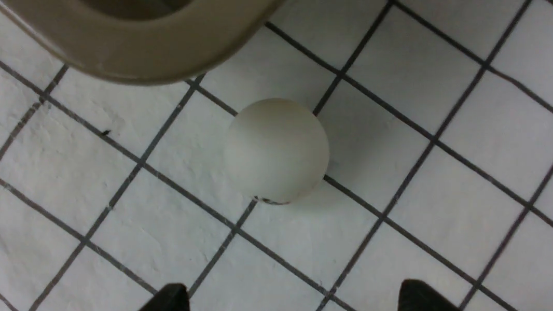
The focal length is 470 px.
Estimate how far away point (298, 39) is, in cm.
19.9
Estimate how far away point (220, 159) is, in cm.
19.6
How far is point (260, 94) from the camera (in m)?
0.198
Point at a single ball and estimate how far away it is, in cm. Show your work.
Pixel: (277, 150)
Edge pixels: (268, 203), (285, 99)
Size in the image = sqrt((285 - 268)^2 + (203 - 99)^2) = 105 px
Real size: about 3.9 cm
Distance from the camera = focal length * real size / size in the image = 470 * 3.9 / 105 = 17.5 cm
